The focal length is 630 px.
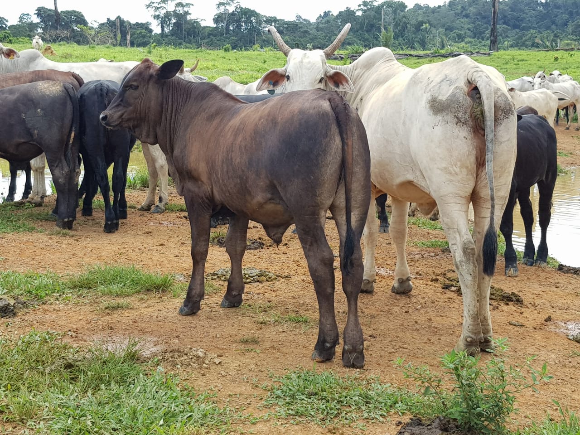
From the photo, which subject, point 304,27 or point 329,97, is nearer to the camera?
point 329,97

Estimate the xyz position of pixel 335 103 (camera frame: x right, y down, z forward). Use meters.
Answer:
(0.31, -0.76, 4.22)

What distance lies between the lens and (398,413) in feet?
11.8

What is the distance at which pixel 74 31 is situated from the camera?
6006 centimetres

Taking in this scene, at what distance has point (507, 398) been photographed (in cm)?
321

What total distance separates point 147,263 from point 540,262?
4.74 meters

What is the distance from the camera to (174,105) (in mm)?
5465

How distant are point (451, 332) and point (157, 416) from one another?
8.94 ft

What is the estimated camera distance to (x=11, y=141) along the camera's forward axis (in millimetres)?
7852

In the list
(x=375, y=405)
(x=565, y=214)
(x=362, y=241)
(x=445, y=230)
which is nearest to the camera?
(x=375, y=405)

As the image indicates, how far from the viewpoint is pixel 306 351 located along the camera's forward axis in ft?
14.9

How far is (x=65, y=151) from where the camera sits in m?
8.08

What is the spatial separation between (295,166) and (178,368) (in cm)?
152

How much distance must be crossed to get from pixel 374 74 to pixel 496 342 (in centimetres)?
385

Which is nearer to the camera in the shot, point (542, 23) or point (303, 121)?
point (303, 121)

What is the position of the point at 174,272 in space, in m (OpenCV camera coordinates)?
(-1.19, 0.56, 6.52)

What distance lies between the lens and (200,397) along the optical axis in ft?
12.0

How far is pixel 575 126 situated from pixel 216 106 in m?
24.6

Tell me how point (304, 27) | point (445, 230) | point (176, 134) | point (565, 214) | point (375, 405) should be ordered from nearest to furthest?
point (375, 405) → point (445, 230) → point (176, 134) → point (565, 214) → point (304, 27)

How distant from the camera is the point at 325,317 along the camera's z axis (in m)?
4.34

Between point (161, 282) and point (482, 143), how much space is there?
3.14 m

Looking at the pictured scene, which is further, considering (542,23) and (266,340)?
(542,23)

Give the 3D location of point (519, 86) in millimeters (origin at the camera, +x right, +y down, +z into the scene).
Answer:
(9152, -5203, 25141)
